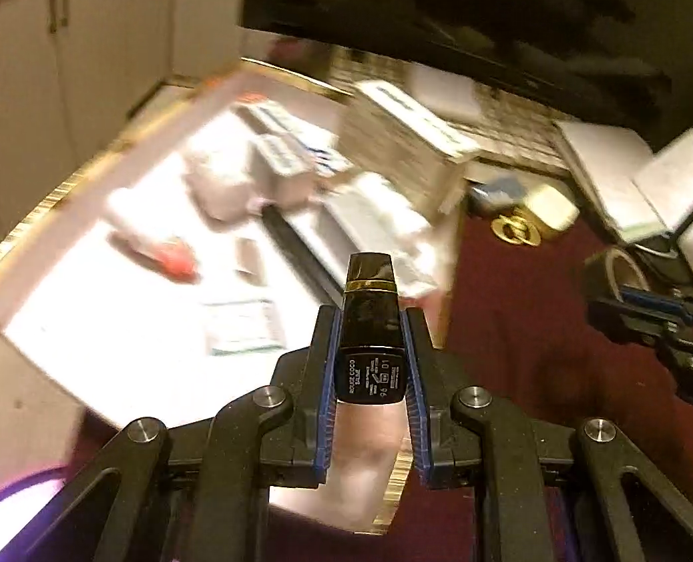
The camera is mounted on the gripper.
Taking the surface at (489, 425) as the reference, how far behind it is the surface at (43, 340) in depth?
10.6cm
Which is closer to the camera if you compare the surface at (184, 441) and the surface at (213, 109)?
The surface at (184, 441)
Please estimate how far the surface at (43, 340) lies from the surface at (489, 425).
21.9cm
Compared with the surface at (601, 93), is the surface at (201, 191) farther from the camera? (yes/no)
No
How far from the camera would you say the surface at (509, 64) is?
39.5cm
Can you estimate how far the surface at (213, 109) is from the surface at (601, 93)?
46.4cm
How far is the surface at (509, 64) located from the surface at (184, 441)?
47.8cm
